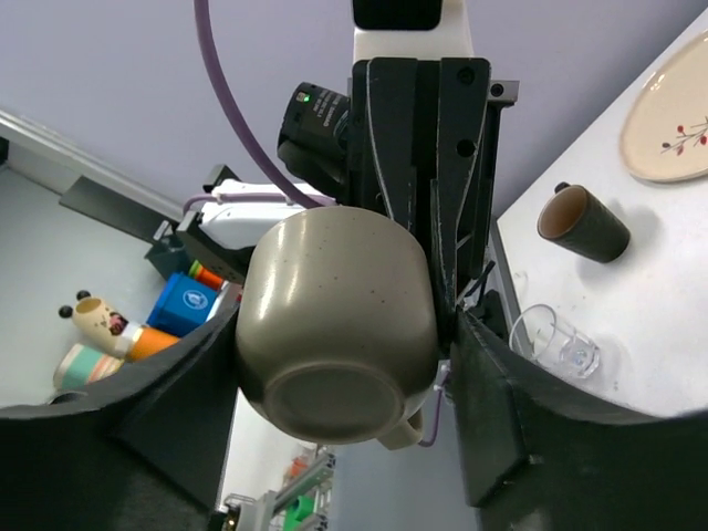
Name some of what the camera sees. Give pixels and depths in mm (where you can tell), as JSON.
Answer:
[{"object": "brown cup", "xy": [583, 225], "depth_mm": 453}, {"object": "glass", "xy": [559, 346]}]

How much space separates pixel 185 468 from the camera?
0.315 ft

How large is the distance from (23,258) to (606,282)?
331.0 centimetres

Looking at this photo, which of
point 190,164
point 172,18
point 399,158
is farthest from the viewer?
point 190,164

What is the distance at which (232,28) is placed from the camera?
25.03 inches

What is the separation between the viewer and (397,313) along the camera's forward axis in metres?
0.117

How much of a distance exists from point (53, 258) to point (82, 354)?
74.0 cm

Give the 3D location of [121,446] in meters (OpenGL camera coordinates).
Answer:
(-0.040, -0.030, -0.071)

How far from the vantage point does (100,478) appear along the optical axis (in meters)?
0.066

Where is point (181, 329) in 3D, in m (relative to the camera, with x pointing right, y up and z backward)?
(-1.185, -0.433, -2.839)

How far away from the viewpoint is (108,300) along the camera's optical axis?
284.1 cm

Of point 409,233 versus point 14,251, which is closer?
point 409,233

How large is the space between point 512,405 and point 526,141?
706mm

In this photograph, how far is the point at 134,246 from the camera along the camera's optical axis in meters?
3.034

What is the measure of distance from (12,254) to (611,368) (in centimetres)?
336.2

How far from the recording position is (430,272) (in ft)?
0.499

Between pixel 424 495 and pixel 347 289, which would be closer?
pixel 347 289

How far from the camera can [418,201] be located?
0.174 meters
